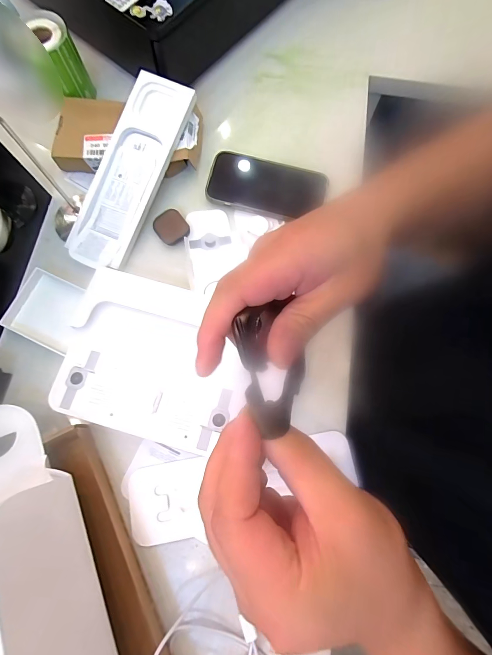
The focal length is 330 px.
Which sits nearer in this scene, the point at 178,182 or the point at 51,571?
the point at 51,571

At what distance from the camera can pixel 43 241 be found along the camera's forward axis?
1.281ft

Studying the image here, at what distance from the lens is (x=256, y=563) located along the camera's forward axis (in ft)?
0.419

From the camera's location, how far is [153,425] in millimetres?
330

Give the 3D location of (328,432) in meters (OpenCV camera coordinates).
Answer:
(0.087, 0.111, 0.345)

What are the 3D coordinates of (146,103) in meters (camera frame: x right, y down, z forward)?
(-0.113, -0.257, 0.376)

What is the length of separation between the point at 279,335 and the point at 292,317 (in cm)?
1.3

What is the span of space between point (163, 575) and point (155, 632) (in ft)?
0.136

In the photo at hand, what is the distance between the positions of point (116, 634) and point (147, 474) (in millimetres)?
119

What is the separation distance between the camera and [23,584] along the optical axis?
8.77 inches

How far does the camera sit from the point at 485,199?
27.1cm

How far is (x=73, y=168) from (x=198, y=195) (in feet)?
0.509

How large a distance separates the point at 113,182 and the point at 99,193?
21mm

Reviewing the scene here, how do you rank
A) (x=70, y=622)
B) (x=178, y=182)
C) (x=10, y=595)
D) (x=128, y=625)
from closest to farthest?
(x=10, y=595) < (x=70, y=622) < (x=128, y=625) < (x=178, y=182)

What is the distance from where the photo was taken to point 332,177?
1.351ft

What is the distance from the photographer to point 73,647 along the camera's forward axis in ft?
0.763

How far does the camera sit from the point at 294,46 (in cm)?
46.0

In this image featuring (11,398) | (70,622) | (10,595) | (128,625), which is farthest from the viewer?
(11,398)

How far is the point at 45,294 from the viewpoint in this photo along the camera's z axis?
1.176 ft

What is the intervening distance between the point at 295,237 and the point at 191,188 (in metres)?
0.285

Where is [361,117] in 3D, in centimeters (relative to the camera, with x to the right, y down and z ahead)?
(15.2, -27.7, 43.4)

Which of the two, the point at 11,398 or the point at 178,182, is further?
the point at 178,182

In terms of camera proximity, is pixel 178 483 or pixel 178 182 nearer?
pixel 178 483
